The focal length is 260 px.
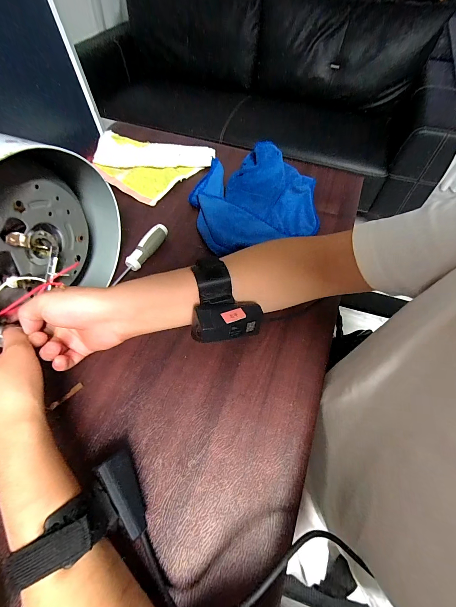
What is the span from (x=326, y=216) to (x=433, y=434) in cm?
39.7

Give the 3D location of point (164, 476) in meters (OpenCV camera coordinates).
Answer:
(-0.066, 0.178, 0.273)

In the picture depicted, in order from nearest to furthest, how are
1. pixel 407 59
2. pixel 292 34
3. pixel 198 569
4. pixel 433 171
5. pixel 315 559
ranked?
pixel 198 569, pixel 315 559, pixel 433 171, pixel 407 59, pixel 292 34

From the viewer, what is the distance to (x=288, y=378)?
0.326 m

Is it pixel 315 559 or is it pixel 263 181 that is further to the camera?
pixel 263 181

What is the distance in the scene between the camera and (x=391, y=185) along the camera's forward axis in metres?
1.228

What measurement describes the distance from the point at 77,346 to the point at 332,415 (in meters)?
0.291

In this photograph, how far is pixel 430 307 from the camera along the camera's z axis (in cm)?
22.8

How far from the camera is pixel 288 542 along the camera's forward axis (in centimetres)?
24.9

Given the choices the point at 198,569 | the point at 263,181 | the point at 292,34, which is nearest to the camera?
the point at 198,569

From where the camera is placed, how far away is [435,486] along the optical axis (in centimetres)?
17.0

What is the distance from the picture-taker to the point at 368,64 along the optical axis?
152.6 cm

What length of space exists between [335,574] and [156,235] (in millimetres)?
527

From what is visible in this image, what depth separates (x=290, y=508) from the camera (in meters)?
0.262

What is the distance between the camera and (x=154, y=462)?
0.280 meters

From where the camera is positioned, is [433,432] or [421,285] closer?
[433,432]

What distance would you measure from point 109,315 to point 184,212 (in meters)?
0.295

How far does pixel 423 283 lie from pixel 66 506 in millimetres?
349

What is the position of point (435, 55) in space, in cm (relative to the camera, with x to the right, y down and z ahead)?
(120.9, -144.4, 154.2)

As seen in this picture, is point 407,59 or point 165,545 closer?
point 165,545

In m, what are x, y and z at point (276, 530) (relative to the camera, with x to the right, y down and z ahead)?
(0.046, 0.216, 0.252)

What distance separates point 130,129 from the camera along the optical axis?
0.661 meters

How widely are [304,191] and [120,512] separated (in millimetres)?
516
